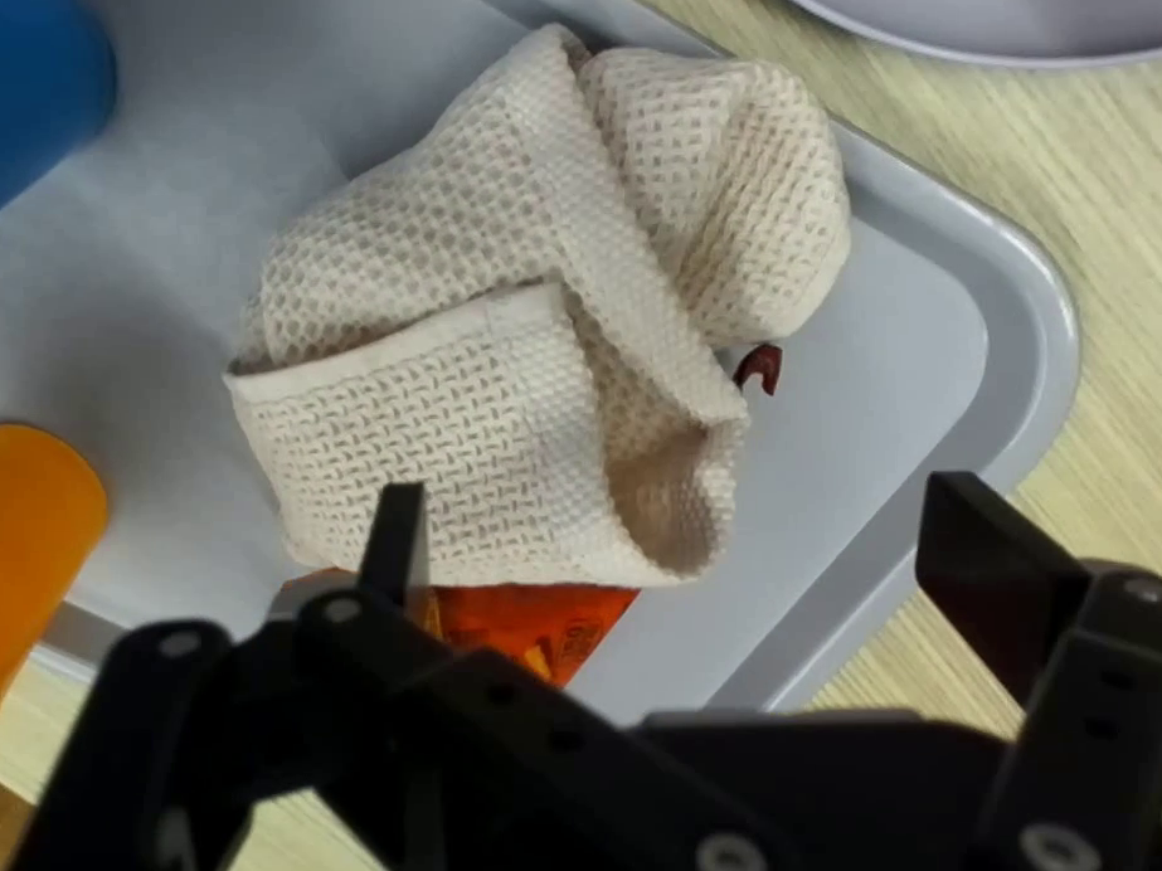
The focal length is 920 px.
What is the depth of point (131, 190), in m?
0.278
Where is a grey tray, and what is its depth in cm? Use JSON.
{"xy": [300, 66], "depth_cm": 25.7}
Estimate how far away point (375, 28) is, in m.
0.251
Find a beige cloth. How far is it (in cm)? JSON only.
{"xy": [602, 233], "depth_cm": 20.9}
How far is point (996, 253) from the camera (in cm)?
24.9
